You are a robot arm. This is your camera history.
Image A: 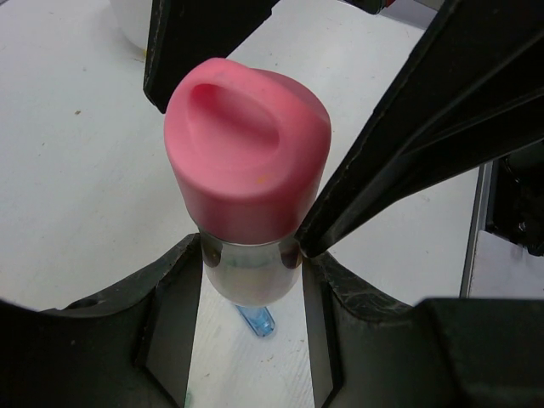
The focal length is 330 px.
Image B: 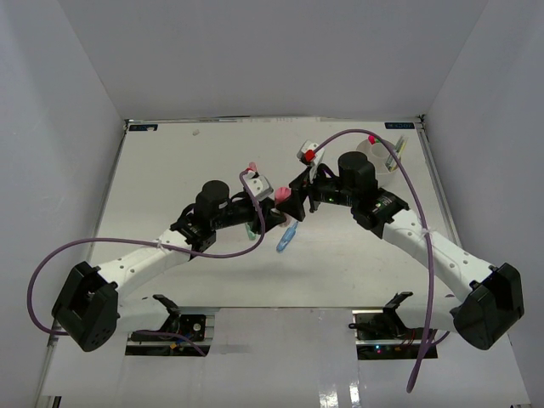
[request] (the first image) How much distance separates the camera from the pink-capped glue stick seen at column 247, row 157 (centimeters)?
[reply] 7.4cm.
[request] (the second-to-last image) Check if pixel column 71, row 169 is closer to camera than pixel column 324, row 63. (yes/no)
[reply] Yes.
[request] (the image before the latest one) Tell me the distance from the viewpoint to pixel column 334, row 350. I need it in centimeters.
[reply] 7.7cm.
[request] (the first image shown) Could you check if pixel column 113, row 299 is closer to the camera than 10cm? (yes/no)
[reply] Yes.
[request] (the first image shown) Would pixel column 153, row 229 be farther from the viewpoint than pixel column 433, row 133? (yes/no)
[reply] Yes.
